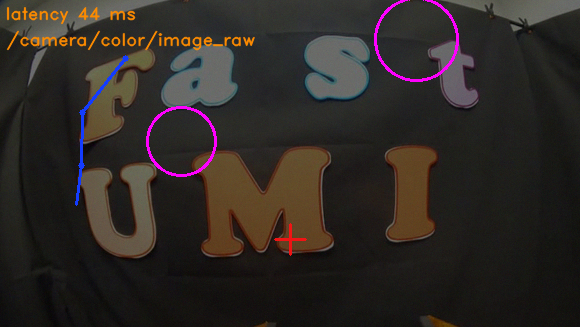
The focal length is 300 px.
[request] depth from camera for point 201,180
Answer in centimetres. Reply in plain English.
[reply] The camera's distance to point 201,180 comes out to 75.6 cm.
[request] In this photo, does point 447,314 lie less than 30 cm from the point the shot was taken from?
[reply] Nope
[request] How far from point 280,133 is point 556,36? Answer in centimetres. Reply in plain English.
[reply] In the real scene, point 556,36 and point 280,133 are separated by 124.7 cm, point to point.
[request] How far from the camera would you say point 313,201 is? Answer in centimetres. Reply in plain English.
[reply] From the look of it, point 313,201 is 75.4 cm from the camera.
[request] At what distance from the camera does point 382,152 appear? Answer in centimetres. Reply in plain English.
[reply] The camera's distance to point 382,152 comes out to 79.8 cm.
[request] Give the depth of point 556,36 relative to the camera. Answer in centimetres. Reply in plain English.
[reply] The z-distance from the camera to point 556,36 is 75.4 cm.
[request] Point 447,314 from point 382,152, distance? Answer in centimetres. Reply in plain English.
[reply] The segment joining point 447,314 and point 382,152 has a length of 64.9 cm.
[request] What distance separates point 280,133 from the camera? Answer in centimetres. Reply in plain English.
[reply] From the look of it, point 280,133 is 79.2 cm from the camera.
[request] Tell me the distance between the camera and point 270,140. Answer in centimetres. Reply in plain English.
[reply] The distance from the camera to point 270,140 is 78.6 cm.
